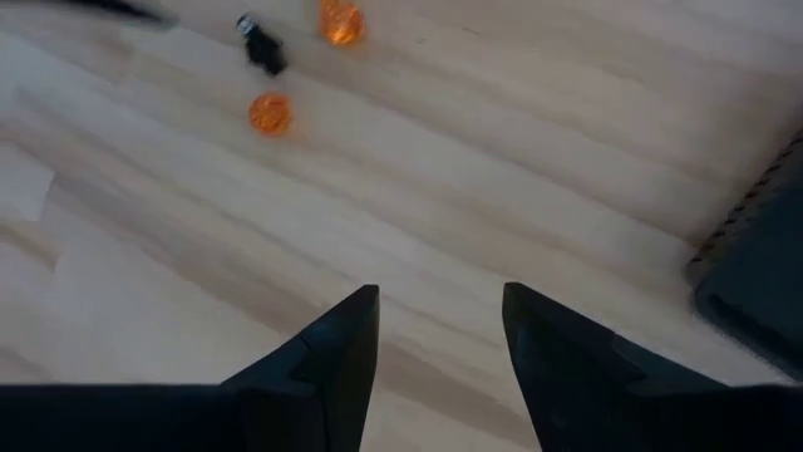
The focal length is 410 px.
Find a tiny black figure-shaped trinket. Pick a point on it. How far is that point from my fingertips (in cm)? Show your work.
Where the fingertips would meet: at (444, 298), depth: about 10.9 cm
Tiny black figure-shaped trinket: at (264, 44), depth: about 23.1 cm
Forward = object depth - fingertip depth = 23.1 - 10.9 = 12.2 cm
Right of the fingertips: about -9.1 cm
Down from the fingertips: about -12.3 cm
Straight-line distance = sqrt(forward^2 + right^2 + down^2) = sqrt(12.2^2 + (-9.1)^2 + (-12.3)^2) = 19.6 cm
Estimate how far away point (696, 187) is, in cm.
19.2
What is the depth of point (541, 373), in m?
0.08
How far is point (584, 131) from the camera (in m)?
0.20
